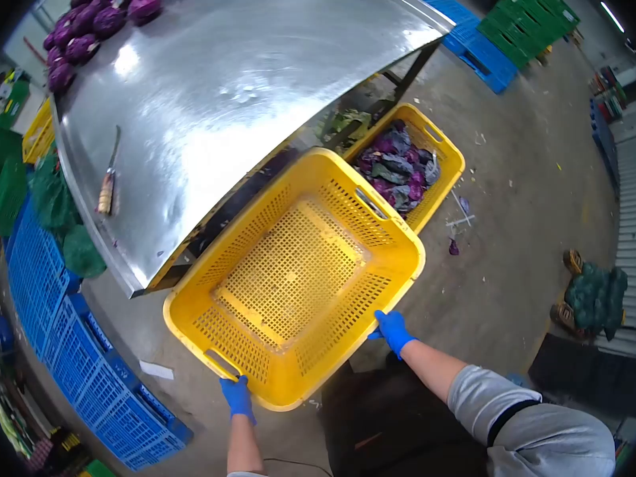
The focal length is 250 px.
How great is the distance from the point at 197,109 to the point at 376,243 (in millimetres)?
654

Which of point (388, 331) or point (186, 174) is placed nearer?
point (186, 174)

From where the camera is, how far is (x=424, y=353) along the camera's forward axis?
15.47 inches

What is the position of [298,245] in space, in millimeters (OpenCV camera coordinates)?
(-68, 25, 865)

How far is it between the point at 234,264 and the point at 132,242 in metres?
0.46

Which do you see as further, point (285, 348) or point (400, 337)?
point (285, 348)

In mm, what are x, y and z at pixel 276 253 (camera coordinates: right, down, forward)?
(-143, 51, 847)

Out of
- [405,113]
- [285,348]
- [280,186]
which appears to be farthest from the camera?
[405,113]

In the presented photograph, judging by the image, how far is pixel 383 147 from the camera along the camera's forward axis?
1.20 meters

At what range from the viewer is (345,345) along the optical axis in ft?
1.96

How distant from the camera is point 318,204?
2.930 ft

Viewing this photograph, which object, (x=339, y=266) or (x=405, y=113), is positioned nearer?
(x=339, y=266)

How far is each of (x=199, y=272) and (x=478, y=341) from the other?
6.202ft

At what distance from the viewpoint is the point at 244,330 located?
31.88 inches

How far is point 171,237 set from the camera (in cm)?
38.1

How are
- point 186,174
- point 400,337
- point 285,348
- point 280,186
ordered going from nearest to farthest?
point 186,174, point 400,337, point 280,186, point 285,348

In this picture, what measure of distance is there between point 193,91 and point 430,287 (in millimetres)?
1487

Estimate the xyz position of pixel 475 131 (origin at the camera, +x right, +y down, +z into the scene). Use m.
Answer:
(1.291, -0.891, 1.571)

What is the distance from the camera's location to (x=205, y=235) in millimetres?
773

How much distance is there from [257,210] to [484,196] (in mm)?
1735

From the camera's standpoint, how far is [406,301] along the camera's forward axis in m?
1.35

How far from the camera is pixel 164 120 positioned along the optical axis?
39.5 centimetres

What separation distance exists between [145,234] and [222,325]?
1.484 feet
